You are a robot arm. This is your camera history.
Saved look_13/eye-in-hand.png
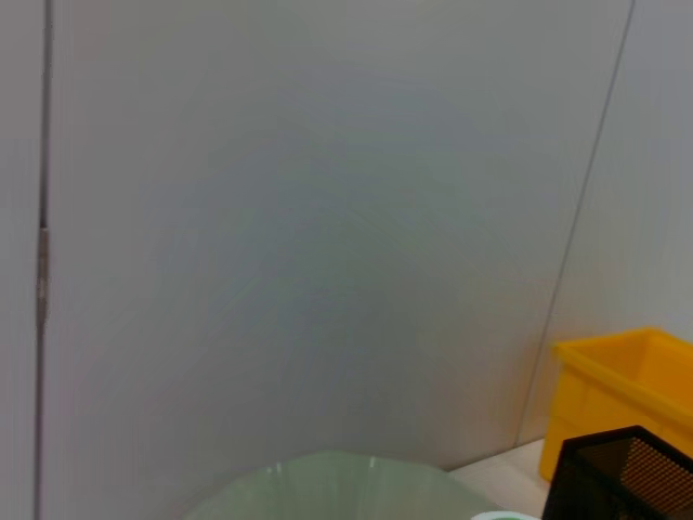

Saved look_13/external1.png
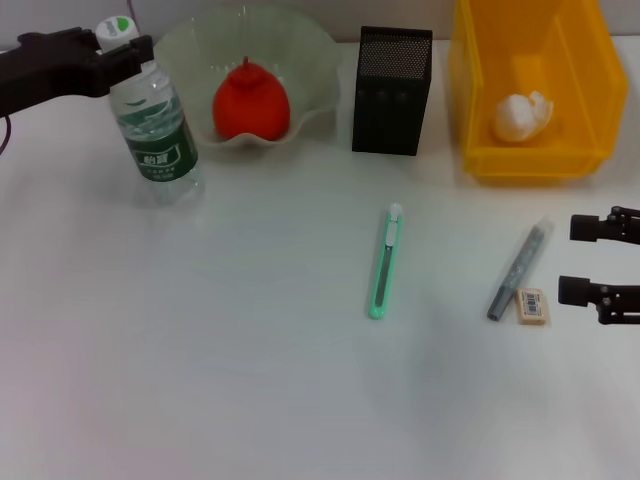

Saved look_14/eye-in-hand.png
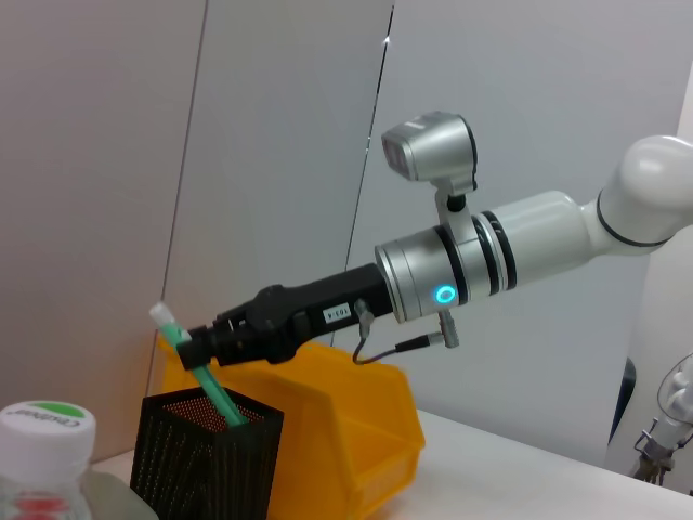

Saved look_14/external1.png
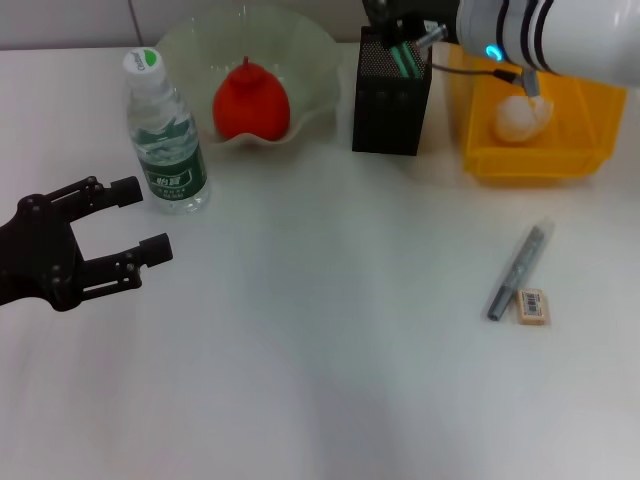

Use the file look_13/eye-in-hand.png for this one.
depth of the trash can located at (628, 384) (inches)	18.4
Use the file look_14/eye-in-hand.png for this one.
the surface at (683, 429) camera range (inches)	73.4
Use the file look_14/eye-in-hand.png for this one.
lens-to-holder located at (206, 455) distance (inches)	16.5
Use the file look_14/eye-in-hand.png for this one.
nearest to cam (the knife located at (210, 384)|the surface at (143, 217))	knife located at (210, 384)
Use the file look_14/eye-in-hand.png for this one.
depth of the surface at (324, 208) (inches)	35.3
